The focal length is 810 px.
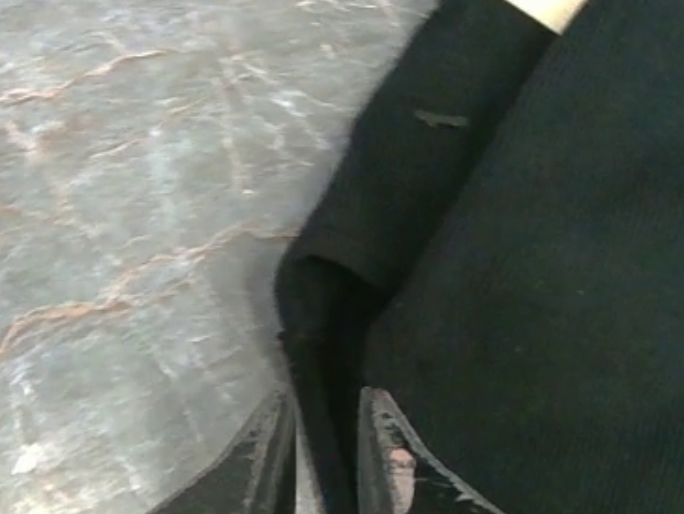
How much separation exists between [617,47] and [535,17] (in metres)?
0.02

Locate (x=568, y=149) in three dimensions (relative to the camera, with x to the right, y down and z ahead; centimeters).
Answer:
(5.4, -2.5, 19.4)

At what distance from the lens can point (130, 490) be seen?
0.18 metres

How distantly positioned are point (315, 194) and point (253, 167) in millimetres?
16

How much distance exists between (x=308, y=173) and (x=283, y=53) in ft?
0.11

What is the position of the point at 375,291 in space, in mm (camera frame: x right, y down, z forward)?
(8, 8, 186)

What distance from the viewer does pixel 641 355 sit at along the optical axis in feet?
0.61

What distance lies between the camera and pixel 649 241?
192 mm

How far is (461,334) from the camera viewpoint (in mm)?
180

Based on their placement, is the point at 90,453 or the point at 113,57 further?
the point at 113,57

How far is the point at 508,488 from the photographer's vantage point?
7.08 inches

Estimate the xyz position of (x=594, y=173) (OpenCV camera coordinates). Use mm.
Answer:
(60, -20, 194)

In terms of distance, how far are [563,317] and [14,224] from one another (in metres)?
0.13

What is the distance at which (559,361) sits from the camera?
0.18 m

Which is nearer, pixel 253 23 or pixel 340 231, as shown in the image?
pixel 340 231

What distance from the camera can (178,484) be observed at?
17.9cm

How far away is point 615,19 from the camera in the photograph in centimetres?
20.1

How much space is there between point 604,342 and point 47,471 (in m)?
0.13

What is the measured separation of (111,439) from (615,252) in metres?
0.12

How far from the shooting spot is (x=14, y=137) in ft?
0.63
